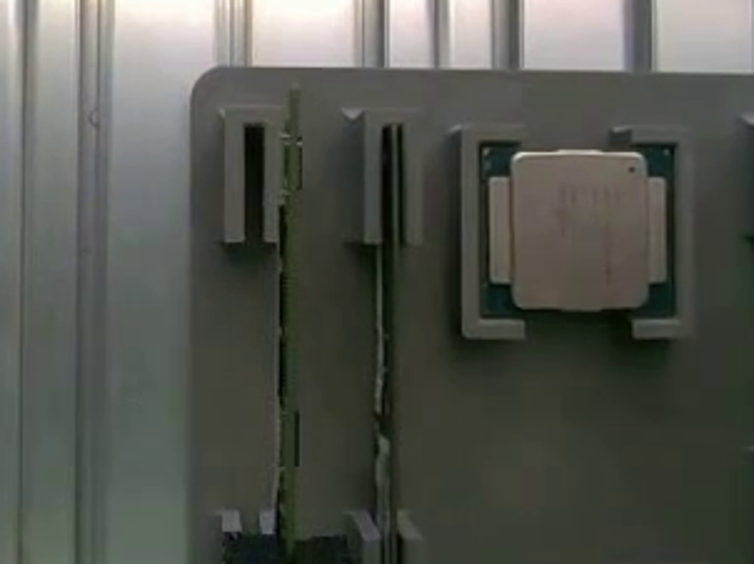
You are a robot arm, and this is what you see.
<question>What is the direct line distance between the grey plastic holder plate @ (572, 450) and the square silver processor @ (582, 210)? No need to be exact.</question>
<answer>3 in</answer>
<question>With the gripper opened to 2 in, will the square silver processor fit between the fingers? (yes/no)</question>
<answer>Yes</answer>
